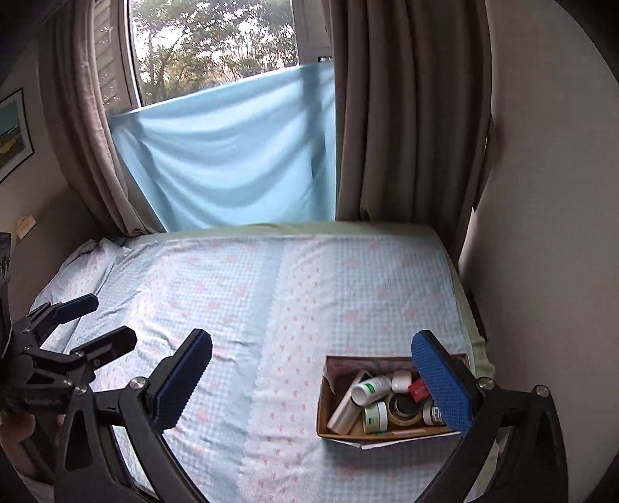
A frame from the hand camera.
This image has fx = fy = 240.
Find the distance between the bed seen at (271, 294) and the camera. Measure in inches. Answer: Around 28.3 in.
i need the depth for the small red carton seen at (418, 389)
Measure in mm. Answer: I'd estimate 392 mm.
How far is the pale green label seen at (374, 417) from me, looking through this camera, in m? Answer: Maybe 0.383 m.
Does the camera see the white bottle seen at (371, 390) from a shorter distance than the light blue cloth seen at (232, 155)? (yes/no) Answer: yes
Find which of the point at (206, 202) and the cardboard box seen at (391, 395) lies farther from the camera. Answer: The point at (206, 202) is the farther one.
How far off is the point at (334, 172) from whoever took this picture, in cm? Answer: 102.6 cm, roughly.
